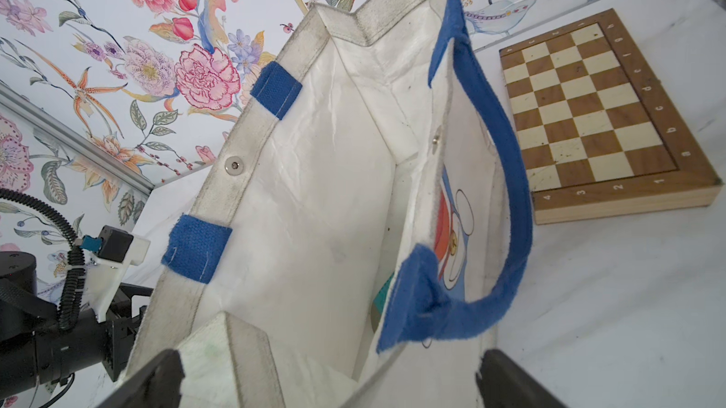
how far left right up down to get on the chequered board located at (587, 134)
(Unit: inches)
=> 10.0 inches right / 0.1 inches up.
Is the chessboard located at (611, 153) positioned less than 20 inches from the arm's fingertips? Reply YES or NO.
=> YES.
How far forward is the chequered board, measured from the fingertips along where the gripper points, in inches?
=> Around 9.2 inches.
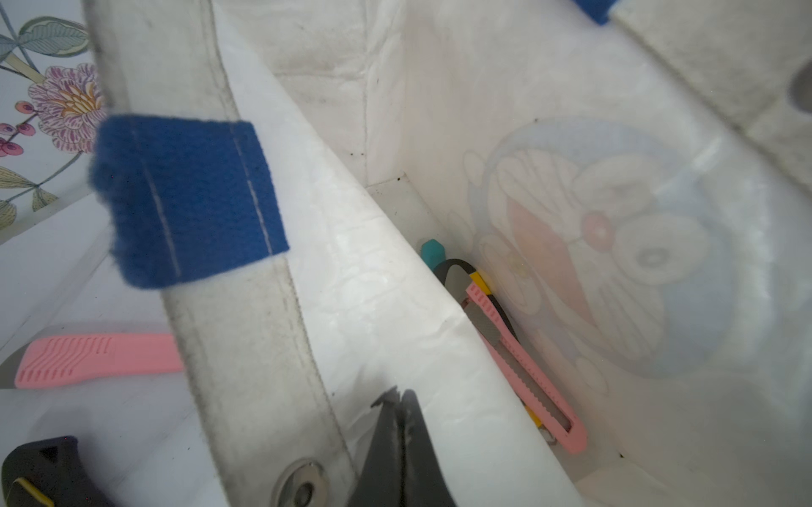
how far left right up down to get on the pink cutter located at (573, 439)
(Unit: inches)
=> 5.6 inches right / 5.9 inches down.
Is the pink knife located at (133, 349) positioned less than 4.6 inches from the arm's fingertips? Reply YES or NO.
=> NO.
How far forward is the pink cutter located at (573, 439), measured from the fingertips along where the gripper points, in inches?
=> Around 3.2 inches.
